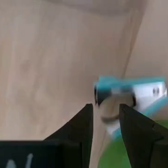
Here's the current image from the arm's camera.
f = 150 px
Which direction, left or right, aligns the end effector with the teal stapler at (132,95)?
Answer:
right
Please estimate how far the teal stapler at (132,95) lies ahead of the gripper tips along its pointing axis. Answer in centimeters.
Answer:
1
